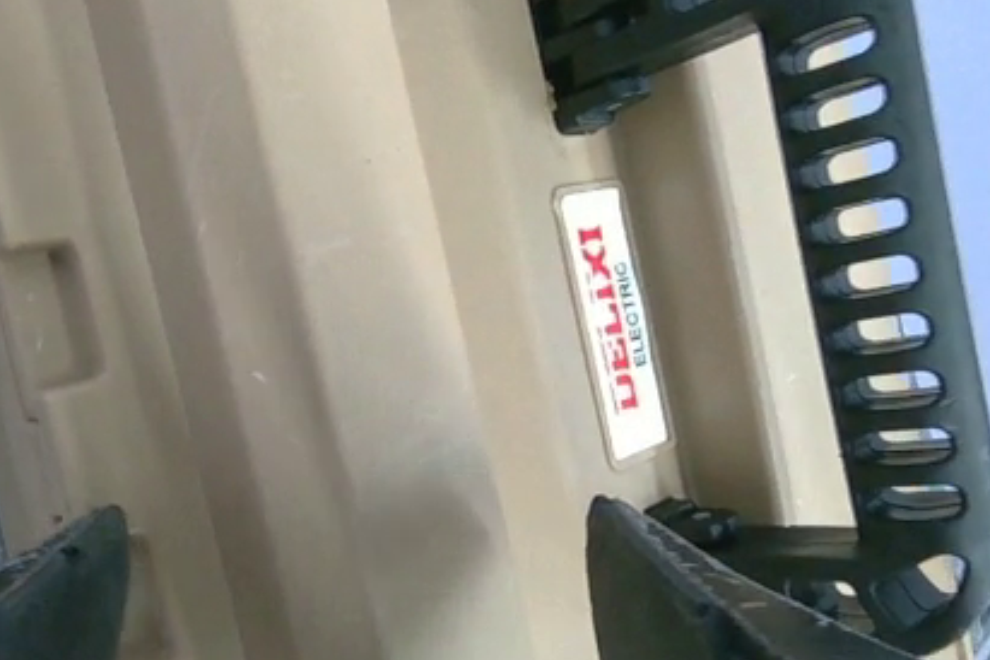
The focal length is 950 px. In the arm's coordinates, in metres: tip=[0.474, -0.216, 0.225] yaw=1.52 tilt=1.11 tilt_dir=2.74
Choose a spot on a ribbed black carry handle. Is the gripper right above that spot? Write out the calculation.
Ribbed black carry handle: pixel (617, 15)
Spot straight below the gripper: (353, 527)
Error right in the image ≈ 0.059 m
Error up in the image ≈ 0.102 m
Image right, in the arm's axes = (cos(yaw), sin(yaw)) = (cos(1.52), sin(1.52)) = (0.051, 0.999)
Image up, in the arm's axes = (-sin(yaw), cos(yaw)) = (-0.999, 0.051)
Move = error right × image right + error up × image up = 0.059 × (0.051, 0.999) + 0.102 × (-0.999, 0.051) = (-0.099, 0.064) m
New position = tip + move = (0.474, -0.216) + (-0.099, 0.064) = (0.375, -0.152) m
Length of the move = √((-0.099)² + 0.064²) = 0.118 m
Lined up (within 0.02 m)? 0.118 ≥ 0.02, so no
